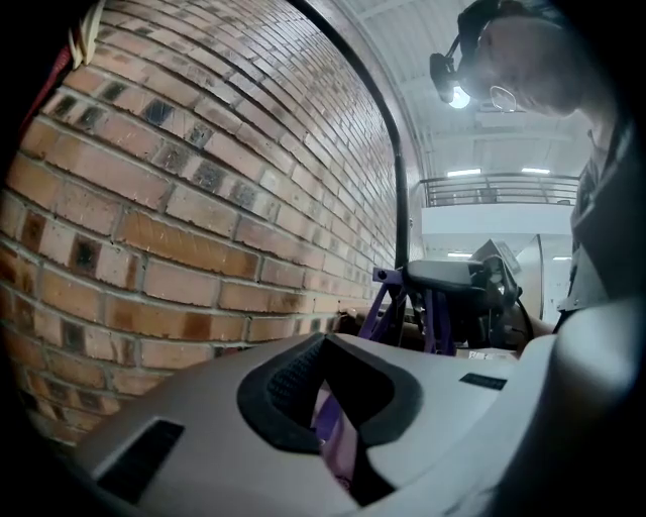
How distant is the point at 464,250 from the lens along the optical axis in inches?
146.03

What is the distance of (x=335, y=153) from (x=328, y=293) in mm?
476

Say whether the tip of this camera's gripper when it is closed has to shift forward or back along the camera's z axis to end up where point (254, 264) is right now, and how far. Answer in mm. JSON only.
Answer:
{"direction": "forward", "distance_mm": 172}

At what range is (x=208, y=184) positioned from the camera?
204 mm

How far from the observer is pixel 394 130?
283 mm

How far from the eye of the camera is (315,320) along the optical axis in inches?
16.61

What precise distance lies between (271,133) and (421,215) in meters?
3.89

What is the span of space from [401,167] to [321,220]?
245mm

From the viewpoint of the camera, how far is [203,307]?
0.680 ft

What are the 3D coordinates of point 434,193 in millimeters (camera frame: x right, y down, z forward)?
(2961, -1749, 3404)

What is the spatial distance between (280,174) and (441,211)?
3.97 metres

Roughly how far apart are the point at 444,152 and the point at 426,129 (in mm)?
950

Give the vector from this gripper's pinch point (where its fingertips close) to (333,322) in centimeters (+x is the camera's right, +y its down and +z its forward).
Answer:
(2.3, 16.5, 38.3)

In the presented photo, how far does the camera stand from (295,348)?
8.6cm

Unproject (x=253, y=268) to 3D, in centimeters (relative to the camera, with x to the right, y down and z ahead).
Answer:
(-13.7, 1.9, 28.0)

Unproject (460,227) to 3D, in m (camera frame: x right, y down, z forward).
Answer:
(2.992, -0.671, 2.661)

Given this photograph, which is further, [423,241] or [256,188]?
[423,241]

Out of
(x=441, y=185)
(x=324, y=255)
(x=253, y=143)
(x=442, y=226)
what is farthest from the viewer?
(x=441, y=185)

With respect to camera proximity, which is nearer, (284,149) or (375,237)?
(284,149)

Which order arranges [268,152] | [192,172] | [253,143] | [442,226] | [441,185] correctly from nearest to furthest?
[192,172] < [253,143] < [268,152] < [442,226] < [441,185]

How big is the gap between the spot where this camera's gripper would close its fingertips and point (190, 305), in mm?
236

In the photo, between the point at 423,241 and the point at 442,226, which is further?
the point at 423,241

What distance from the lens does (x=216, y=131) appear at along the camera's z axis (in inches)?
7.70

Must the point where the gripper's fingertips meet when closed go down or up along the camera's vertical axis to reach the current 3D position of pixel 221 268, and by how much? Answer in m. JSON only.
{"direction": "up", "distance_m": 0.036}

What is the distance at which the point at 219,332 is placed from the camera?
8.86 inches

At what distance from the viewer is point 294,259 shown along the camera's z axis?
0.36m

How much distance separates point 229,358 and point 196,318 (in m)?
0.21
